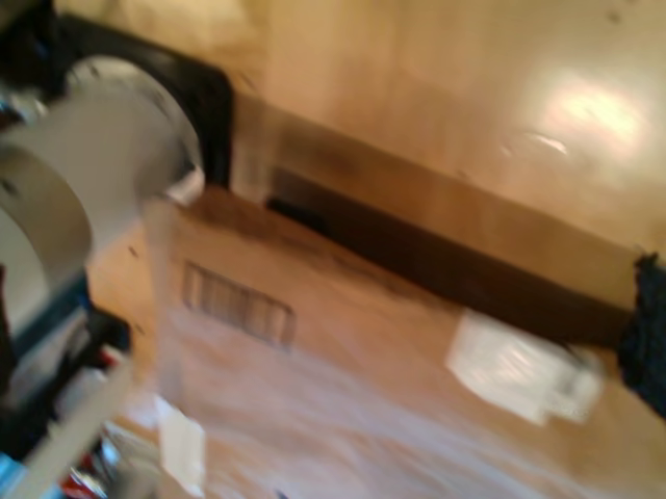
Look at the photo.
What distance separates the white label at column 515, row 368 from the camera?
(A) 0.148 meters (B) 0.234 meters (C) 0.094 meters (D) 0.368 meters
D
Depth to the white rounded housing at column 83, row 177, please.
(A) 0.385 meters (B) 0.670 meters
A
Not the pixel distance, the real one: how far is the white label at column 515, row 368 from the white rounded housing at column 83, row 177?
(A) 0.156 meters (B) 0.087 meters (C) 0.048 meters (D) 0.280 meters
D
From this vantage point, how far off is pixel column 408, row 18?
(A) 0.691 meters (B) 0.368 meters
B
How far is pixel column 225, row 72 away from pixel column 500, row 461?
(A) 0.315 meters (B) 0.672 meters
A
